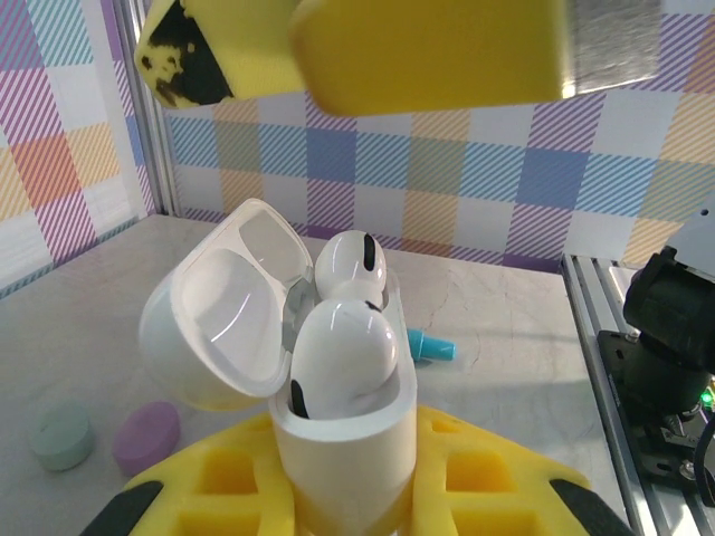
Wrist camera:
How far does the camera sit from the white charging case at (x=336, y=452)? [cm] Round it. 5 cm
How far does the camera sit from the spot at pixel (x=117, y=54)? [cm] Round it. 72 cm
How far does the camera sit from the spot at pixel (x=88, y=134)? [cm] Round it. 69 cm
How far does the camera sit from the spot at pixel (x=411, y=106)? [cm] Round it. 6 cm
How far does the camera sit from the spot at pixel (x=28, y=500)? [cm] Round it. 32 cm
